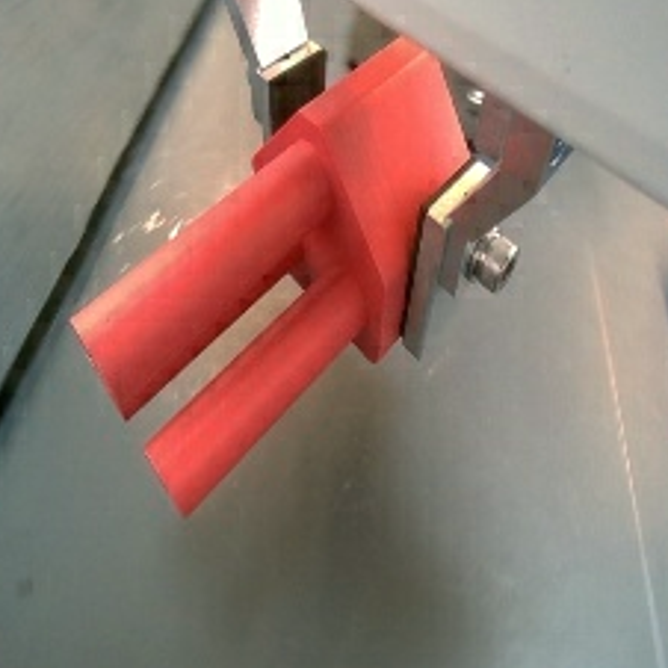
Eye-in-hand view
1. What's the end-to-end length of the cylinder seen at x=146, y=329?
6.3 cm
